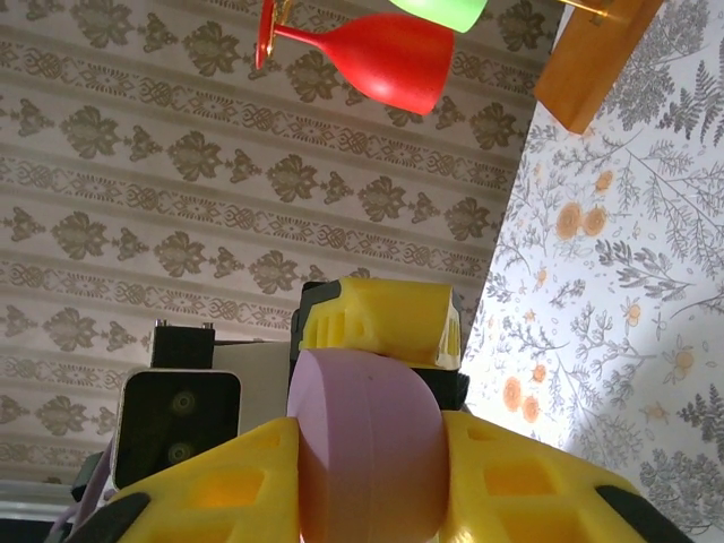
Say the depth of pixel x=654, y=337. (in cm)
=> Close to 33.2 cm.
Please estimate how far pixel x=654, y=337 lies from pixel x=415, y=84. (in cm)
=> approx 28.9 cm
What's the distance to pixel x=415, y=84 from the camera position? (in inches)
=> It's roughly 15.8 in from the lens.
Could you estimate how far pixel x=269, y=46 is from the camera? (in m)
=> About 0.393 m.
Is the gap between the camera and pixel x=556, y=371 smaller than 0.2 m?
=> no
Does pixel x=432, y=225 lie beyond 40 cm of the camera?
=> yes
